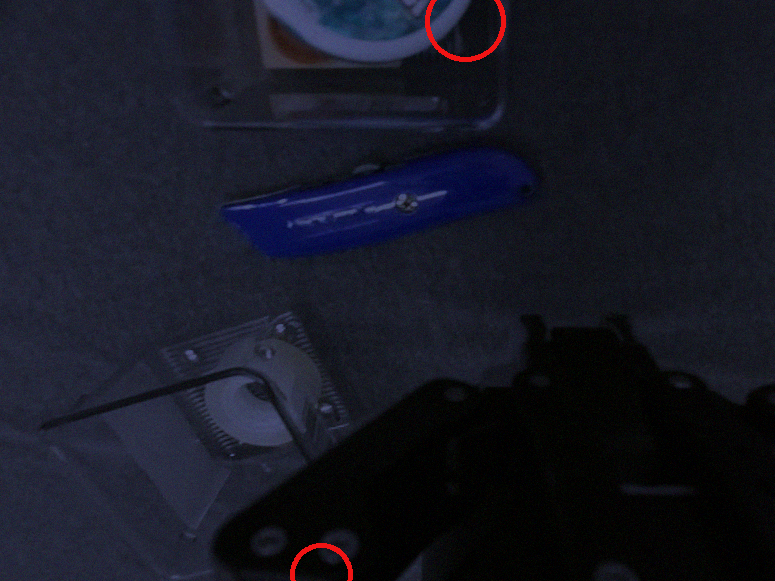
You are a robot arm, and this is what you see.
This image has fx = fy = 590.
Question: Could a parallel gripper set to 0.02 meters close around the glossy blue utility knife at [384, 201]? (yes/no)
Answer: No

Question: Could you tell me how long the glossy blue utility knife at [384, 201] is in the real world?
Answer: 0.133 meters

